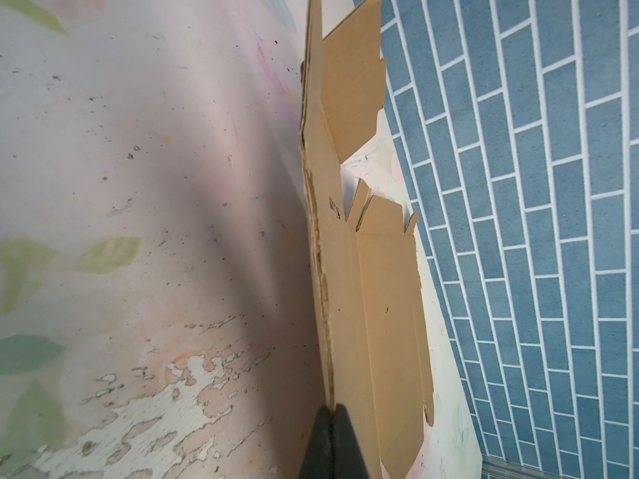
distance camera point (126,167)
Depth: 0.165 m.
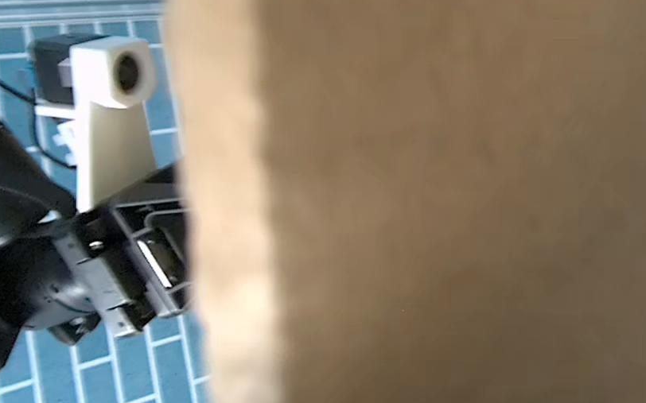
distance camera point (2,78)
Depth: 0.885 m.
